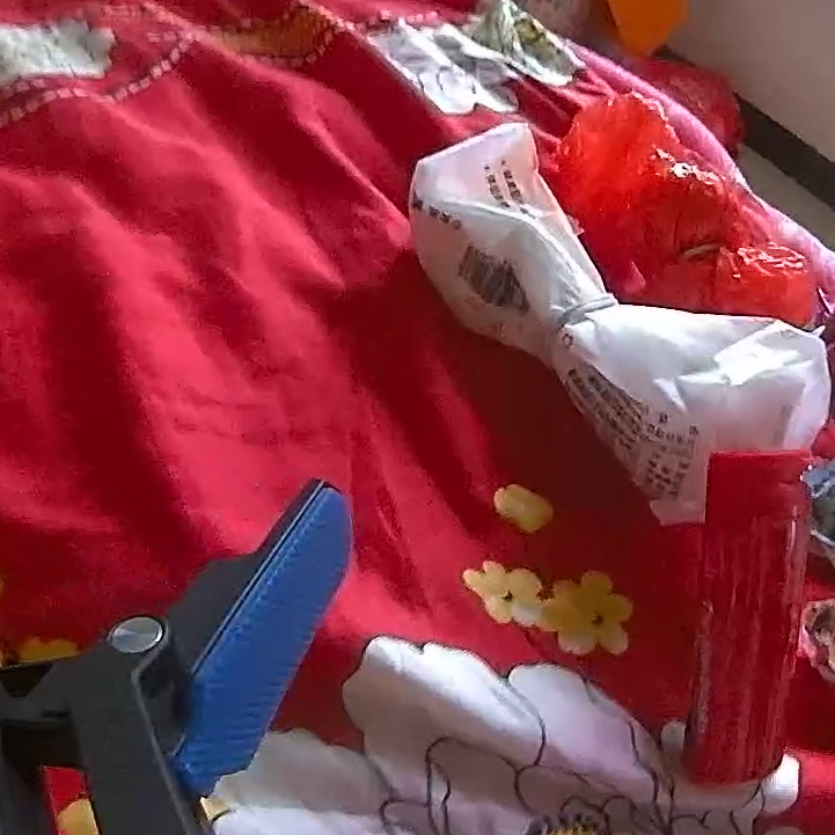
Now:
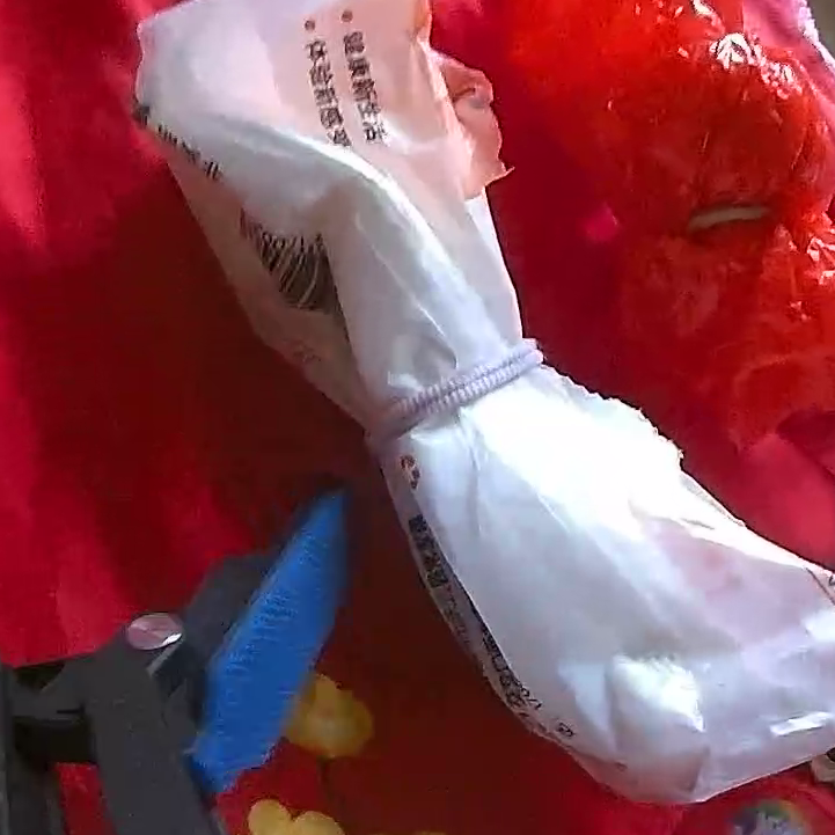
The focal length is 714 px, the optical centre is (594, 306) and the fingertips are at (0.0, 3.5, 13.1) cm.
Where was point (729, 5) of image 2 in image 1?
[674, 153]
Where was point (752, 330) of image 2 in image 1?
[719, 294]
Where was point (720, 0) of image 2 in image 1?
[672, 149]
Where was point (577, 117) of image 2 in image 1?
[613, 218]
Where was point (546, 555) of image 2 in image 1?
[636, 346]
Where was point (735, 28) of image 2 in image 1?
[682, 160]
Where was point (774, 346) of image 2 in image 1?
[731, 299]
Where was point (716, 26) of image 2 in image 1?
[672, 160]
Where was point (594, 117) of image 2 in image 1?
[620, 218]
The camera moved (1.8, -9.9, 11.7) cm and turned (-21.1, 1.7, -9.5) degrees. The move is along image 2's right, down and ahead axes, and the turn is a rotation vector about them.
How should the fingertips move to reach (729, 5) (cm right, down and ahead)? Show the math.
In image 1: (674, 153)
Lens distortion: too large to triangulate
Depth by eye ≈ 13.9 cm
Right of the camera ≈ 2.8 cm
Down from the camera ≈ -6.4 cm
From the fingertips = (right, down, depth) - fingertips = (2.8, -6.4, 13.9) - (0.0, 3.5, 13.1) = (2.8, -9.9, 0.8) cm
Between the fingers? no
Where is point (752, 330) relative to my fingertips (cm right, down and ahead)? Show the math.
In image 1: (719, 294)
Lens distortion: small
With the camera's turn undone = (719, 294) rotated by (21.1, -1.7, 9.5) degrees = (729, 40)
Shift in y = 40 - 330 = -290 px
Pixels from centre = 40 - 306 = -266 px
Depth = (focal length * move down - pixels from centre * move ahead) / shift = (714 * (-9.9) - (-266) * 11.7) / (-290) = (-7068.6 - (-3112.2)) / (-290) = -3956.4 / (-290) = 13.6 cm
Right of the camera = (x - centre x) * depth / focal length = (752 - 594) * 13.6 / 714 = 3.0 cm
Down from the camera = (y - centre y) * depth / focal length = (330 - 306) * 13.6 / 714 = 0.5 cm
From the fingertips = (right, down, depth) - fingertips = (3.0, 0.5, 13.6) - (0.0, 3.5, 13.1) = (3.0, -3.0, 0.5) cm
Between the fingers? no
